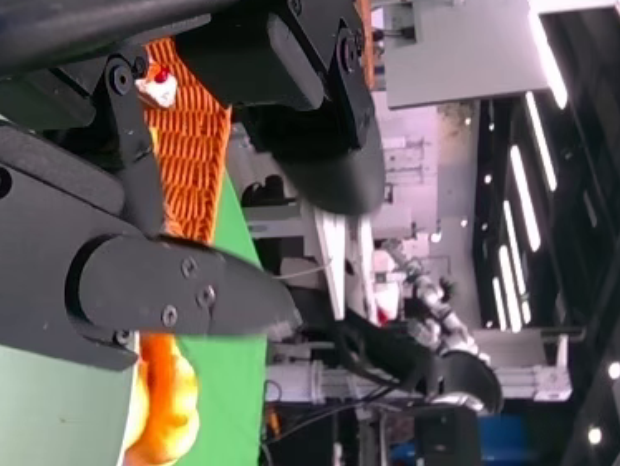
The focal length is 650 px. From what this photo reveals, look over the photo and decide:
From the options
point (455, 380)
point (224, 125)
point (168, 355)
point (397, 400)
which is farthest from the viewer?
point (397, 400)

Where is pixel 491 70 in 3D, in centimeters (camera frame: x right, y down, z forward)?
(41.6, -37.4, 149.4)

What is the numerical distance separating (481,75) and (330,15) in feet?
4.76

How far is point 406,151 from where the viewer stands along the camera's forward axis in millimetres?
6117

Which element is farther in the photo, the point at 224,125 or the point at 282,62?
the point at 224,125

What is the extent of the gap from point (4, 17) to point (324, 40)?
7.6cm

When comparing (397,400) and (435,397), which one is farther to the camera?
(397,400)

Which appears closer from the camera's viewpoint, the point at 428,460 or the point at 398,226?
the point at 428,460

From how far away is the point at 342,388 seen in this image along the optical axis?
9.836 ft

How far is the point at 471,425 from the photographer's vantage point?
3551 millimetres

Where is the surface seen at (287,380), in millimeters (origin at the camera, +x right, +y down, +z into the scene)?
(-107, 670, 3046)

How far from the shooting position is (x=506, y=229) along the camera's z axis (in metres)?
6.18

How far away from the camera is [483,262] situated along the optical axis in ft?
21.33

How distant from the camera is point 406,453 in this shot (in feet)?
12.86

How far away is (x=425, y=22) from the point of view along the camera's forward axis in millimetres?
1616

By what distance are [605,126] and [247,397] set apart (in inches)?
212.76

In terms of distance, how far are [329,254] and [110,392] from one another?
119.8 centimetres

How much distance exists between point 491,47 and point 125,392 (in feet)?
4.65

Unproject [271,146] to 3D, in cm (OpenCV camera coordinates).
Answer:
(-0.9, -2.0, 14.7)

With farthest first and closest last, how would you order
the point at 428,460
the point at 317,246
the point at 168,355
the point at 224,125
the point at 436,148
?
the point at 436,148
the point at 428,460
the point at 317,246
the point at 224,125
the point at 168,355

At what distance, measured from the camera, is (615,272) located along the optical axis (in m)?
5.74

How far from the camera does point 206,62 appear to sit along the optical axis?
0.394ft

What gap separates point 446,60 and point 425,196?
481.5 centimetres
